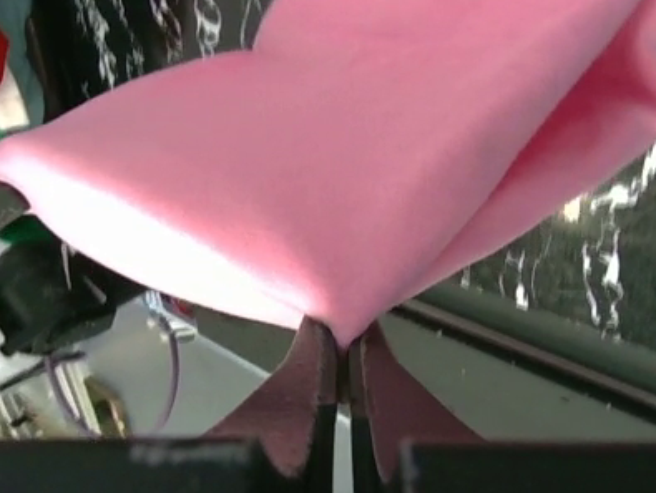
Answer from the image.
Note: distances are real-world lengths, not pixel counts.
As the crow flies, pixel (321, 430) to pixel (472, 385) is 34.7cm.
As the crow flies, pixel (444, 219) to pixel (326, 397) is 8.7cm.
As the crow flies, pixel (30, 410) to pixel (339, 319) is 129.4cm.
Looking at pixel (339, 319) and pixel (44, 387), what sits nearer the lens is pixel (339, 319).
